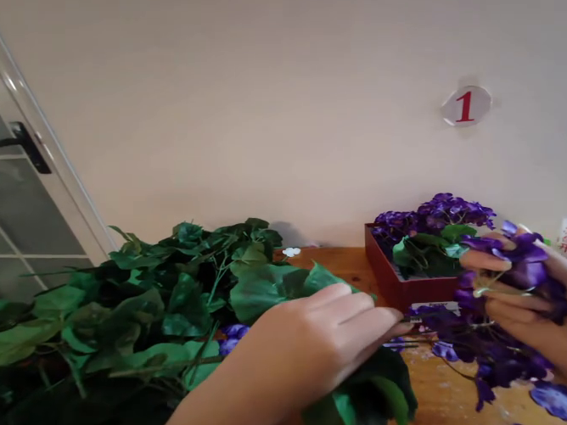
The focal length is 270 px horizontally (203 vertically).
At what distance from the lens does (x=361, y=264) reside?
0.632 meters

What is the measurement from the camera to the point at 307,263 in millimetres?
658

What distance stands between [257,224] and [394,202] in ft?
1.191

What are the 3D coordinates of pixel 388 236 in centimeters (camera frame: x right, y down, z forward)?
(24.4, 7.3, 57.4)

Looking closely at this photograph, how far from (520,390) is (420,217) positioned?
0.406 metres

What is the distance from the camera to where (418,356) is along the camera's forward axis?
0.331m

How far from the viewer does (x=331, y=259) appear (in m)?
0.677

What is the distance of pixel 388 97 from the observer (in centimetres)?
57.1

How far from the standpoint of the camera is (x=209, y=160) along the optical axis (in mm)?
732

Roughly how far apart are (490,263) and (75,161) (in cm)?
101.4

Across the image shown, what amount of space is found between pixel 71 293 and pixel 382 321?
47.1cm

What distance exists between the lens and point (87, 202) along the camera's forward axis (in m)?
0.928

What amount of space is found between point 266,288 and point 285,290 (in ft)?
0.048

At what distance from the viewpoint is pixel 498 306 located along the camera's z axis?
0.147 metres

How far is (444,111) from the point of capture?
54.0 cm

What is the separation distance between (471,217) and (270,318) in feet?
1.838

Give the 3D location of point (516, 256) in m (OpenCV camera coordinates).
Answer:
(0.152, 0.038, 0.146)

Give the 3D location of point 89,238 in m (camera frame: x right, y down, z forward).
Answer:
(-0.605, 0.115, 0.996)
